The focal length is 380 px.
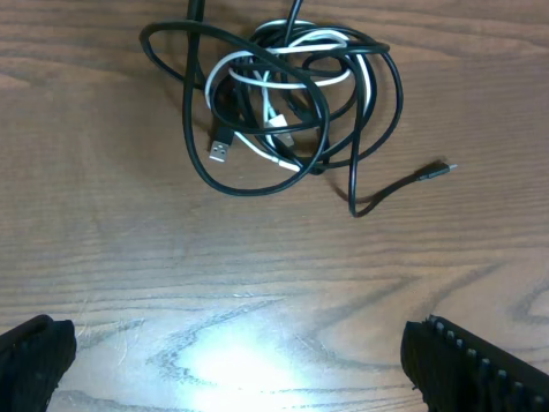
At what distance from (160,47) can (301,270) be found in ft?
0.668

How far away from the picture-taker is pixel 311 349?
30.2 cm

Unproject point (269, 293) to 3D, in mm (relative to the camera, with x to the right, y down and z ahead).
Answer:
(-5, 69, 294)

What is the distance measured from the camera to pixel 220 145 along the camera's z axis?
10.88 inches

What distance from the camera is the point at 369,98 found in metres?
0.296

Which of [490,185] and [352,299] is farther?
[490,185]

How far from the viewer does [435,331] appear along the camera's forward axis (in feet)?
0.290

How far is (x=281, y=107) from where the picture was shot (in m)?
0.298

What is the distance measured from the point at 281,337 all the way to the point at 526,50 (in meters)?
0.328

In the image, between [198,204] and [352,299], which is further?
[352,299]

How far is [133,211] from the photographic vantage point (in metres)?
0.272

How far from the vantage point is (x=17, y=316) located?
253 mm

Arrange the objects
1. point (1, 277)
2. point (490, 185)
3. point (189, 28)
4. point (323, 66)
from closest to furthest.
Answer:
point (189, 28) → point (1, 277) → point (323, 66) → point (490, 185)

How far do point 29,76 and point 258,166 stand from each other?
182mm

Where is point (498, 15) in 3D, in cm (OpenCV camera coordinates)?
(19.5, -16.7, 34.4)

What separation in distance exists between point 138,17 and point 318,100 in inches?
6.11

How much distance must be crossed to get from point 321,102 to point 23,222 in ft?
0.736

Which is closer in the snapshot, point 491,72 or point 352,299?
point 352,299

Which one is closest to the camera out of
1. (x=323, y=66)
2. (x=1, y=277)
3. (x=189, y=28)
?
(x=189, y=28)

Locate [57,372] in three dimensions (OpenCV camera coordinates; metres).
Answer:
(-0.052, 0.039, 0.084)

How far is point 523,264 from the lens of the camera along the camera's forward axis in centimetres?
34.6

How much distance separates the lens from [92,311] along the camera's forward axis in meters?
0.264

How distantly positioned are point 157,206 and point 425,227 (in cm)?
22.0
